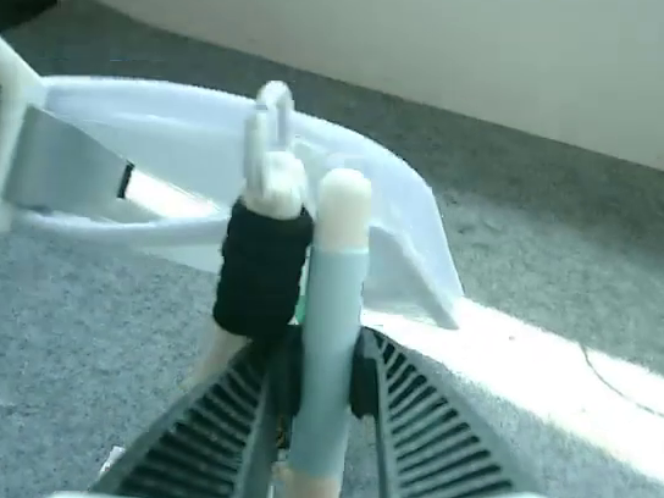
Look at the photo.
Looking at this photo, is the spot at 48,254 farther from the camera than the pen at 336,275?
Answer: yes
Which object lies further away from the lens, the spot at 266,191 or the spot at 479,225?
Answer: That would be the spot at 479,225.
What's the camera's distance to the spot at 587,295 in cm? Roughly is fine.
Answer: Roughly 36 cm.
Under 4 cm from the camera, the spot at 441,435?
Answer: no
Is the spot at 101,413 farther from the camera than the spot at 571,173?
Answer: no
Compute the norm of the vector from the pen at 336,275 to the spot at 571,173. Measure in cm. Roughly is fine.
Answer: Roughly 38 cm in a straight line.
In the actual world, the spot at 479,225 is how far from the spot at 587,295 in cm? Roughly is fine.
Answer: Just about 9 cm.
